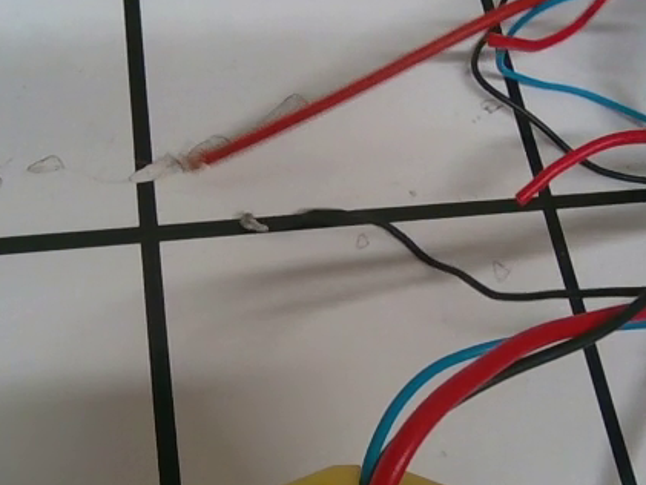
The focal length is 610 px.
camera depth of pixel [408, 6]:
6.8 inches
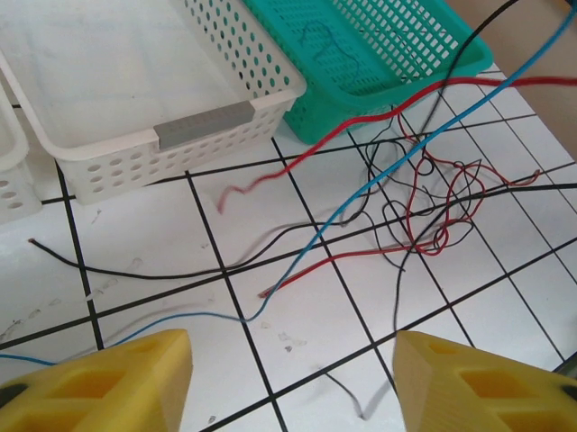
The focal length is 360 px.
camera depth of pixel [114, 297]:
10.2 inches
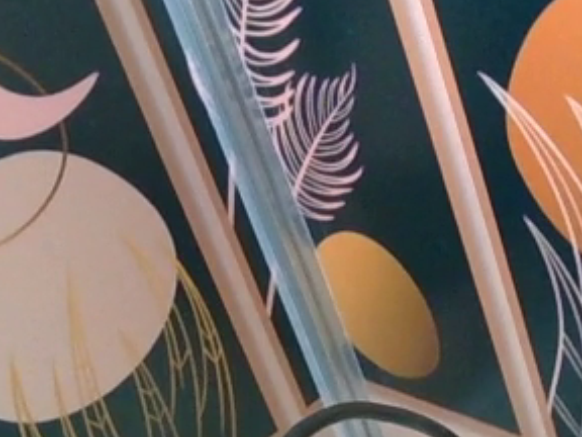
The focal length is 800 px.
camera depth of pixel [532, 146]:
22.9 inches
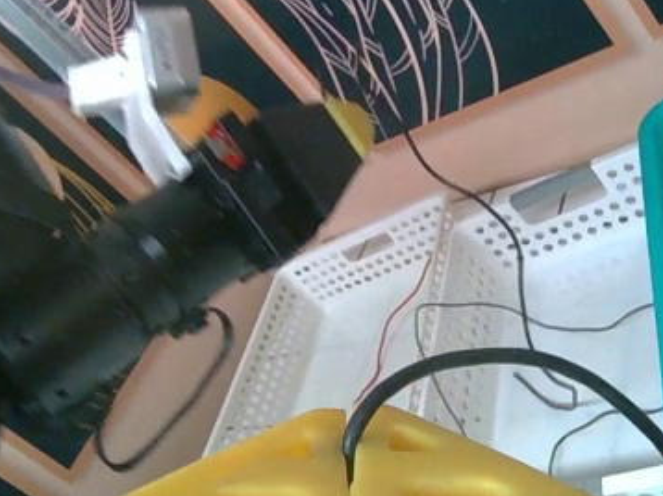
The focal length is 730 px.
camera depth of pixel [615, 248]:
25.1 inches
